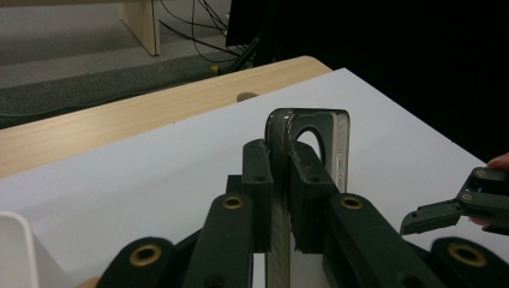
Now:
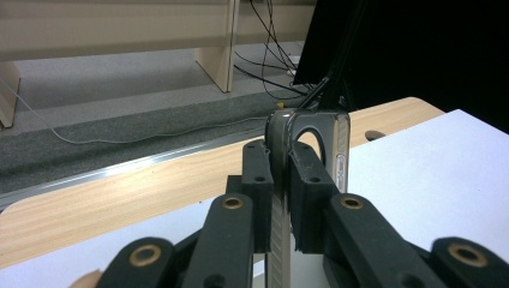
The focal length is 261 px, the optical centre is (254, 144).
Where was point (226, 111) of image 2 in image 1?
[153, 76]
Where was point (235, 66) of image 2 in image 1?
[167, 26]
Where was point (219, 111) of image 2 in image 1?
[145, 76]
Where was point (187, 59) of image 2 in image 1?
[111, 17]
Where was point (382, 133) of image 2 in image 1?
[255, 94]
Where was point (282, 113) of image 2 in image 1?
moved
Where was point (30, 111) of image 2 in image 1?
out of view
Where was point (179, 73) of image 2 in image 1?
[100, 34]
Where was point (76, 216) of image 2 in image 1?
out of view
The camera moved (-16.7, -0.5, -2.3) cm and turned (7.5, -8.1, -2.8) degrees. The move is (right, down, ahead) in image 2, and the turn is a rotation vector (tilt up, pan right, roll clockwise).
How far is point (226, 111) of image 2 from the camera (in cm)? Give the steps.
In image 1: (153, 76)
Lens distortion: small
With the camera's turn undone = (153, 76) rotated by (-7.5, 8.1, 2.8) degrees = (198, 110)
Parallax in x = 198 - 226 = -28 px
Pixels from centre = 198 - 254 = -56 px
Depth = (focal length * move right - pixels from centre * move ahead) / parallax = (261 * (-16.7) - (-56) * (-2.3)) / (-28) = (-4358.7 - 128.8) / (-28) = -4487.5 / (-28) = 160.3 cm
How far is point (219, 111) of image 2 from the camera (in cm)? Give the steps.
In image 1: (145, 76)
Lens distortion: small
With the camera's turn undone = (145, 76) rotated by (-7.5, 8.1, 2.8) degrees = (191, 110)
Parallax in x = 191 - 219 = -28 px
Pixels from centre = 191 - 254 = -63 px
Depth = (focal length * move right - pixels from centre * move ahead) / parallax = (261 * (-16.7) - (-63) * (-2.3)) / (-28) = (-4358.7 - 144.9) / (-28) = -4503.6 / (-28) = 160.8 cm
